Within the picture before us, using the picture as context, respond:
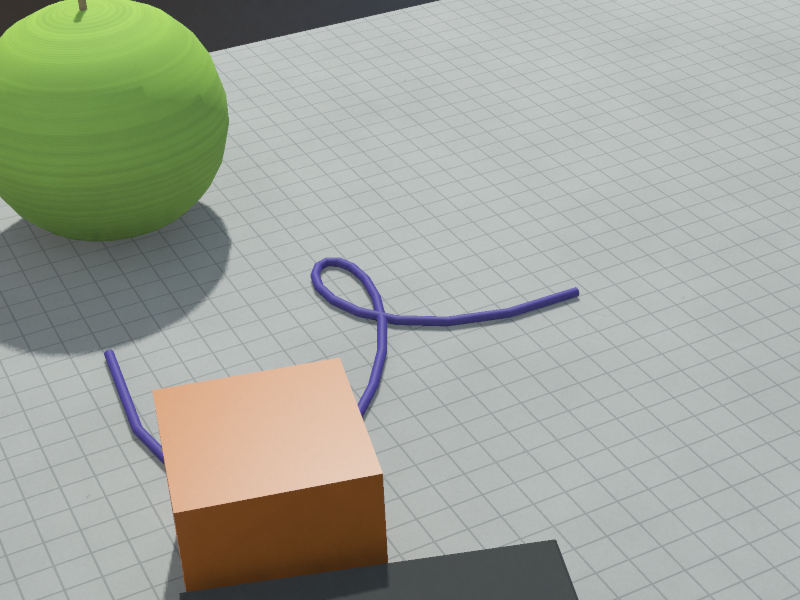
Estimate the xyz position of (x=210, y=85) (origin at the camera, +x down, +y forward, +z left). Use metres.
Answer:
(-0.069, 0.461, 0.061)

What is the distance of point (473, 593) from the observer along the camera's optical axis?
0.30 meters

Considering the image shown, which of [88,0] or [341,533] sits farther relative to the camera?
[88,0]

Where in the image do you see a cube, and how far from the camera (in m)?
(271, 476), 0.308 m

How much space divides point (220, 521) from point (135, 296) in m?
0.17

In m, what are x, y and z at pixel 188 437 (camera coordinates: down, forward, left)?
(0.031, 0.320, 0.047)

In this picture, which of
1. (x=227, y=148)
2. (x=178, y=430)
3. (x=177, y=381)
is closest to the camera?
(x=178, y=430)

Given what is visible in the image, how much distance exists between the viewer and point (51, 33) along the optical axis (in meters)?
0.45

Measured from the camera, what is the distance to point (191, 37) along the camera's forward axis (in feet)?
1.53

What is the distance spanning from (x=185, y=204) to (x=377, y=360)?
0.315ft

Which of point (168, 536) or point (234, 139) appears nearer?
point (168, 536)

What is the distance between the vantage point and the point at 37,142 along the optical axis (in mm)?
438

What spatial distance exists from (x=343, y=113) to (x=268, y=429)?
0.26m

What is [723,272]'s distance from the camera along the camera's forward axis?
1.487 ft

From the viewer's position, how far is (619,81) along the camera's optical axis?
0.58 m

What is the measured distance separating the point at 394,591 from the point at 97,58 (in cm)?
21.2

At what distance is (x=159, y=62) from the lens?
44.6 cm

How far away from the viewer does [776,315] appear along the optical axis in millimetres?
432
